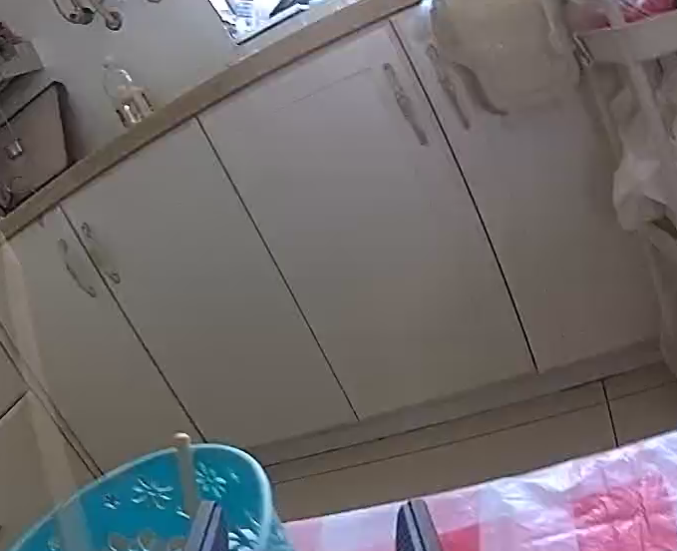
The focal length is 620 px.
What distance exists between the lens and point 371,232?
1.04 meters

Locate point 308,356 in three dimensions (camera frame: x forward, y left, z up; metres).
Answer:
(1.176, 0.057, -0.156)

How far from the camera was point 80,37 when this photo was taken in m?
1.55

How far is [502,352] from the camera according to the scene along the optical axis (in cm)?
107.8

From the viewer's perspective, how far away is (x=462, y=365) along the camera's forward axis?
111.0cm

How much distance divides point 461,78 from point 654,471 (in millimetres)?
727

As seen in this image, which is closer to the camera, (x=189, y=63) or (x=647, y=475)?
(x=647, y=475)

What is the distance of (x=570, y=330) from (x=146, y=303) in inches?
32.29

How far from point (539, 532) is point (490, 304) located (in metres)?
0.77

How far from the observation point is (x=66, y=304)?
4.113 feet

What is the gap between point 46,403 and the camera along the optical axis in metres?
1.38

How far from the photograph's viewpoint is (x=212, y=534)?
103mm

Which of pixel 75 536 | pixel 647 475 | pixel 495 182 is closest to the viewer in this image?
pixel 75 536

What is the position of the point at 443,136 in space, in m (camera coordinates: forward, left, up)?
(0.948, -0.165, 0.223)

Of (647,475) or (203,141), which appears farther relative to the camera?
(203,141)

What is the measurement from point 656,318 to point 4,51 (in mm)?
1775

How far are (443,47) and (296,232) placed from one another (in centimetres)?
41.8

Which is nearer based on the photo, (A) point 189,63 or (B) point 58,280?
(B) point 58,280

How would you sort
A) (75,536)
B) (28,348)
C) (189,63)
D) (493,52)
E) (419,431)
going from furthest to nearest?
1. (189,63)
2. (28,348)
3. (419,431)
4. (493,52)
5. (75,536)

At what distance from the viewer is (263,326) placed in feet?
3.83

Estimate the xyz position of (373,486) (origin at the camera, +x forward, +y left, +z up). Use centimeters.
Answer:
(110.7, -6.8, -39.5)

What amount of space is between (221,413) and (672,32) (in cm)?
110.4

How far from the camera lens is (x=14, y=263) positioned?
124.0cm
